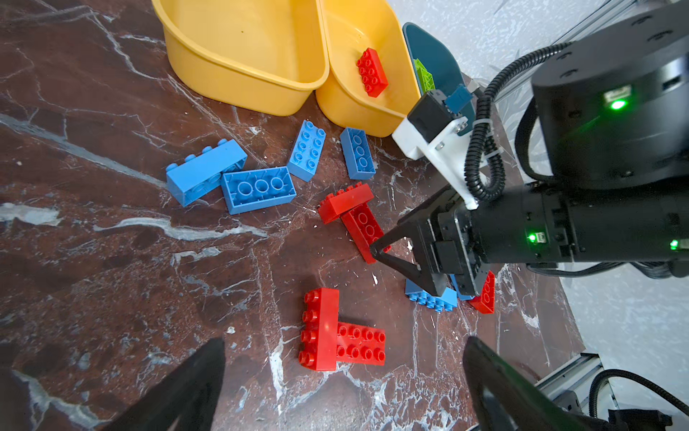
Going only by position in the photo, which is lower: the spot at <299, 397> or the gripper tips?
the spot at <299, 397>
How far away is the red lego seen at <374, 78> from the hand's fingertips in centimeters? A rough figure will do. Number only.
40
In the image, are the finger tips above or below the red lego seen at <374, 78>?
below
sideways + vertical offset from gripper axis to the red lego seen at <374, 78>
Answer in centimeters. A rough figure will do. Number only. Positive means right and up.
[6, 10]
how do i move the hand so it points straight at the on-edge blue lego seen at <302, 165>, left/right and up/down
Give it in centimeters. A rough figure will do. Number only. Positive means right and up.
[-4, 1]
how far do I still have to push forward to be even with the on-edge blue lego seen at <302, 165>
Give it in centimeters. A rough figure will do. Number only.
21
